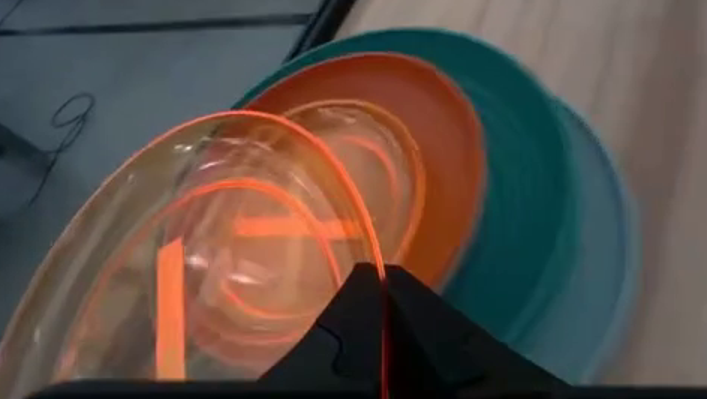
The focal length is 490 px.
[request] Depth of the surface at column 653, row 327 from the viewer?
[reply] ~21.5 cm
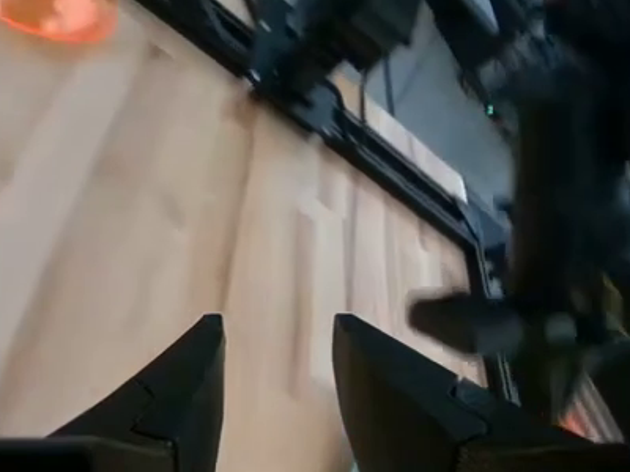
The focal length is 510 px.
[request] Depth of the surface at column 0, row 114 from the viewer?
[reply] ~33.0 cm
